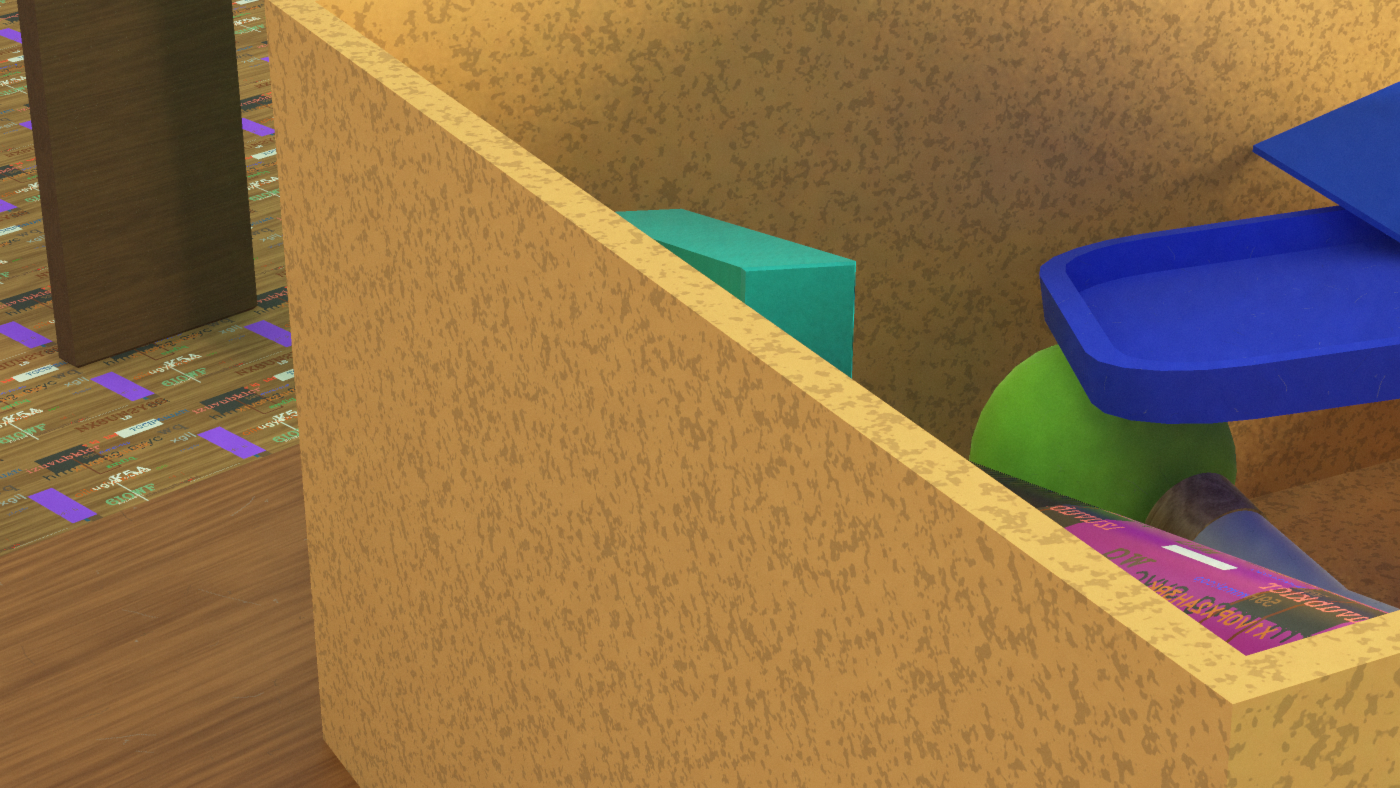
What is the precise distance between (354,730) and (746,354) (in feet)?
1.00

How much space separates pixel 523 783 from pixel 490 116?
0.614ft

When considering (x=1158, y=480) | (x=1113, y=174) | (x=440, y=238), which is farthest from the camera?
(x=1113, y=174)

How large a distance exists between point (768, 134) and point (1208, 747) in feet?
1.36

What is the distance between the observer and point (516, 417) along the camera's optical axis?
0.61 m

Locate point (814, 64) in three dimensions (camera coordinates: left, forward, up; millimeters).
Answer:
(-32, 785, 93)

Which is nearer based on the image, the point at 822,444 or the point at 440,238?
the point at 822,444

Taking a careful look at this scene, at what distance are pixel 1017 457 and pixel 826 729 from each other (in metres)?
0.27

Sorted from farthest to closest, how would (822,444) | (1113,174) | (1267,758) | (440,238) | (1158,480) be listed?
(1113,174), (1158,480), (440,238), (822,444), (1267,758)

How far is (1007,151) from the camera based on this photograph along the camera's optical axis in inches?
32.61

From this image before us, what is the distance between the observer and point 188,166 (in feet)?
8.65

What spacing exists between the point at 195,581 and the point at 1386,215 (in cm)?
38.5

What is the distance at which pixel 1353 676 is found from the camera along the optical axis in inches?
15.66

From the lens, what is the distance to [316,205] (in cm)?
70.8

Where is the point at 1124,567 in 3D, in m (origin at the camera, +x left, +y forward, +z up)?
(-0.090, 0.590, -0.037)

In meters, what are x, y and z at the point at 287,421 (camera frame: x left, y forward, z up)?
(0.370, 2.507, -0.025)

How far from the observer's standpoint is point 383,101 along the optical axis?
648 mm

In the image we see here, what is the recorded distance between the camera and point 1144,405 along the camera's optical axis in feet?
2.26

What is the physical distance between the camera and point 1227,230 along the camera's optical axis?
0.83 metres

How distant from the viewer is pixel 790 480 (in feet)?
1.63

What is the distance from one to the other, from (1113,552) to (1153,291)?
22.3cm

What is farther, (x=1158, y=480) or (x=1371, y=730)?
(x=1158, y=480)

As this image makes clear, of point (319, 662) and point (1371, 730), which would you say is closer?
point (1371, 730)
